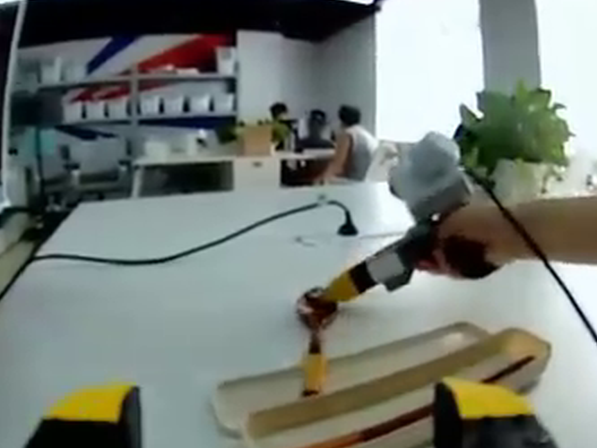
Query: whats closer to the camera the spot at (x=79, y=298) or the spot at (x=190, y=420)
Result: the spot at (x=190, y=420)
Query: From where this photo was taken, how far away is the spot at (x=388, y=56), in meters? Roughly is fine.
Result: 4.08 m
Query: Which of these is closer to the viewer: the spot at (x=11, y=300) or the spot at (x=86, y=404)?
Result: the spot at (x=86, y=404)
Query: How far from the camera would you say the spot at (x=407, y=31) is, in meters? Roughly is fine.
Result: 3.69 m
